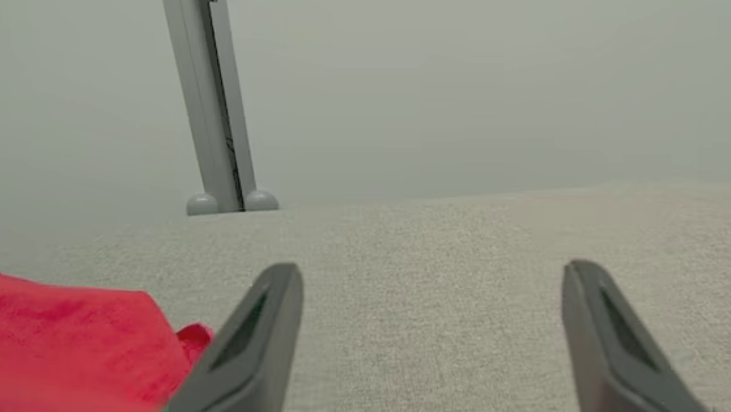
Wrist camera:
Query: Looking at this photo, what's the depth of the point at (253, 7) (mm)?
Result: 732 mm
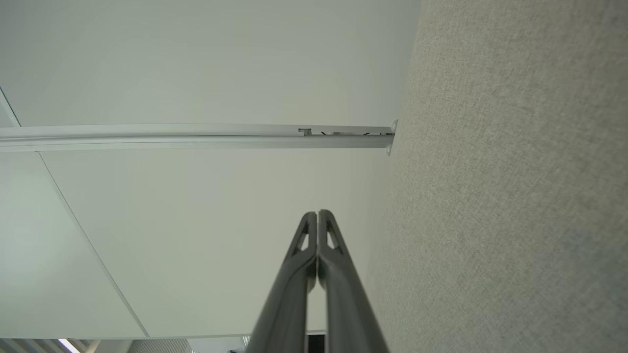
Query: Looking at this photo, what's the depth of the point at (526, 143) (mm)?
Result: 141 mm
